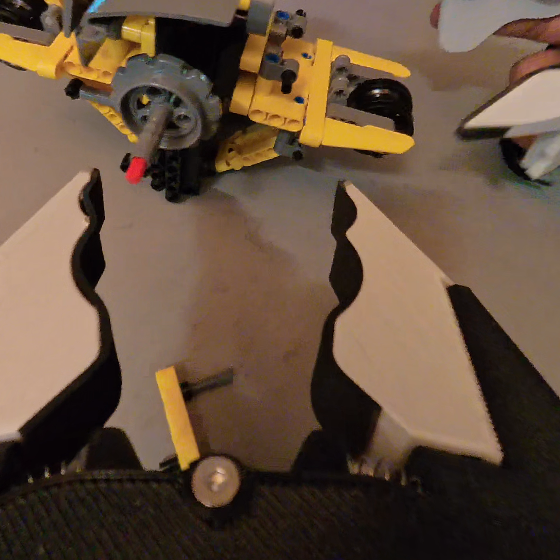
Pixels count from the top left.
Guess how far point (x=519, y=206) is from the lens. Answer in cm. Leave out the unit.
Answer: 28.0
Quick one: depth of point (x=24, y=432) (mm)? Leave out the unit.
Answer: 60
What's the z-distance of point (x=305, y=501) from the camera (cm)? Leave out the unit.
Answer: 5.6
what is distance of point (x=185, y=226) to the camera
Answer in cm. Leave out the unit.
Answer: 21.7
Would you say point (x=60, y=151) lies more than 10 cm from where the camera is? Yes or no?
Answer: yes
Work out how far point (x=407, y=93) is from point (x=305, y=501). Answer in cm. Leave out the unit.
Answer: 18.2
